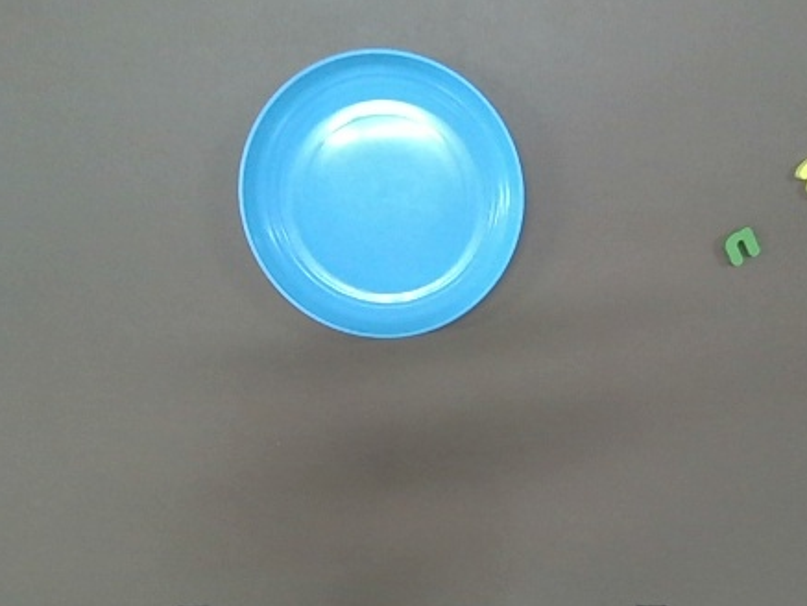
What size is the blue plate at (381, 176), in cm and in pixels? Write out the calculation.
Actual size ≈ 19.5 cm
Opposite edges: (382, 50), (382, 337)
Size in the image = 337 − 50 = 287 px
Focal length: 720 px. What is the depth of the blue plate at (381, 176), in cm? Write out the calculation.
Distance = focal length × actual size ÷ size in the image = 720 × 19.5 ÷ 287 = 48.9 cm
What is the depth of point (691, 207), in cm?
53.4
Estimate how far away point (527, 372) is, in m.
0.56
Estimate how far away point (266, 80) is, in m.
0.49
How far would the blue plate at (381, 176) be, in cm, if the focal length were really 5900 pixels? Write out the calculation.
Distance = focal length × actual size ÷ size in the image = 5900 × 19.5 ÷ 287 = 400.9 cm
